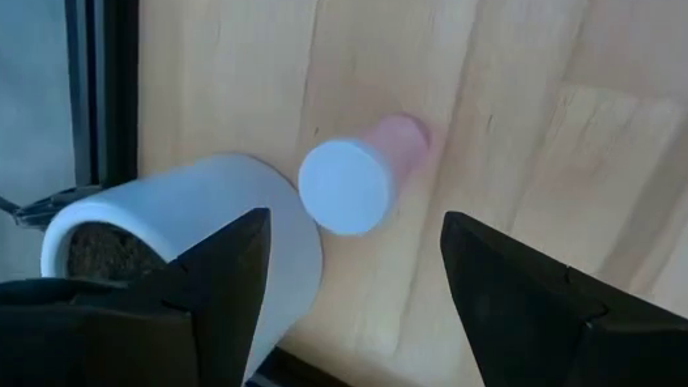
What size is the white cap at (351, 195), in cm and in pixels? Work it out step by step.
Actual size ≈ 2.7 cm
Edge pixels: (324, 142), (368, 229)
Size in pixels = √((368 - 324)² + (229 - 142)²) = 97 px
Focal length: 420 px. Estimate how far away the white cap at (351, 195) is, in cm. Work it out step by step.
Distance from the camera = focal length × actual size / size in pixels = 420 × 2.7 / 97 = 11.7 cm
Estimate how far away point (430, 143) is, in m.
0.17
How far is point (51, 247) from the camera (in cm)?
16.4
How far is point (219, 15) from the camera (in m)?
0.19
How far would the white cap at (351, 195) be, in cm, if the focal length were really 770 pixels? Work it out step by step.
Distance from the camera = focal length × actual size / size in pixels = 770 × 2.7 / 97 = 21.4 cm
